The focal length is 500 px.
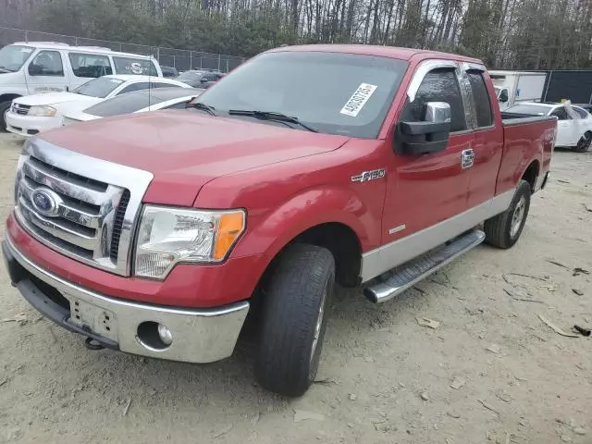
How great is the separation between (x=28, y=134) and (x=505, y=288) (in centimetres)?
846

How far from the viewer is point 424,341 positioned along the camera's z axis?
357 centimetres

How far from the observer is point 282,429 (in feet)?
8.48

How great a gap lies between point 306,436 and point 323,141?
1601mm

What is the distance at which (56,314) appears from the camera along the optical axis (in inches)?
98.0

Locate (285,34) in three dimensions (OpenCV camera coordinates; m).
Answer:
(-0.89, -15.65, 42.09)

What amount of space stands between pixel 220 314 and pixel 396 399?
4.18 feet

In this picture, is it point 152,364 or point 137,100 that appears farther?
point 137,100

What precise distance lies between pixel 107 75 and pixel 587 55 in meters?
38.5

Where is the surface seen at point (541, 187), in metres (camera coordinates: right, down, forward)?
(3.07, -0.43, 6.29)

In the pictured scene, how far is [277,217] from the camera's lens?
238cm

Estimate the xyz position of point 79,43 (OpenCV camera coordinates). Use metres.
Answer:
(-11.79, -9.68, 27.39)

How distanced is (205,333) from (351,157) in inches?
49.0

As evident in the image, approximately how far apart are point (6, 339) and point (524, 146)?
4.91 meters

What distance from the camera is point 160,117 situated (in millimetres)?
3373

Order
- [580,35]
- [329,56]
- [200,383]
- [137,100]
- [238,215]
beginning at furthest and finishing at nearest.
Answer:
[580,35]
[137,100]
[329,56]
[200,383]
[238,215]

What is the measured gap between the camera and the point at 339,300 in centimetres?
406

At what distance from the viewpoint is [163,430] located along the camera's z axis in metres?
2.52

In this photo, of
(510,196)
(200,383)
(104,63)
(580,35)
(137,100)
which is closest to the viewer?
(200,383)

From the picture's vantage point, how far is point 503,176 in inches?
193

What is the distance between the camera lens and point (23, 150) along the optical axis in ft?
9.39

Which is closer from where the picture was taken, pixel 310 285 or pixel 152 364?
pixel 310 285
